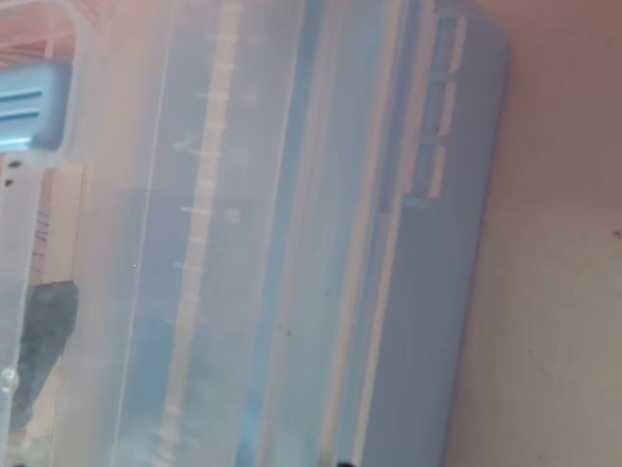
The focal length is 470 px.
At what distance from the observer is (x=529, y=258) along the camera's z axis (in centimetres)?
18.6

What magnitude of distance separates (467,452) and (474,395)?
19 mm

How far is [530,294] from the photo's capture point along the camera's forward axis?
0.607 feet

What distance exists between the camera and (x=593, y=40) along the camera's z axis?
0.181m

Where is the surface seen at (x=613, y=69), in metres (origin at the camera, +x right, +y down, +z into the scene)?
(0.087, -0.047, 0.176)

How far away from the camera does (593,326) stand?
17.2 cm

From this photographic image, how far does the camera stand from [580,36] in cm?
18.4

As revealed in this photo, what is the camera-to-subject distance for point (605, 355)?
0.170m

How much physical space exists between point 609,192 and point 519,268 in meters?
0.033

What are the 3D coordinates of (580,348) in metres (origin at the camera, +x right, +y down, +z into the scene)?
(0.077, 0.032, 0.174)

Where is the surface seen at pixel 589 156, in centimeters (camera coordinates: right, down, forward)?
(8.1, -2.3, 17.8)

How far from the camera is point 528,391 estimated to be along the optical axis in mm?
182

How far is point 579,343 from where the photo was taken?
17.4 centimetres

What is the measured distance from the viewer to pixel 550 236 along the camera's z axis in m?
0.183
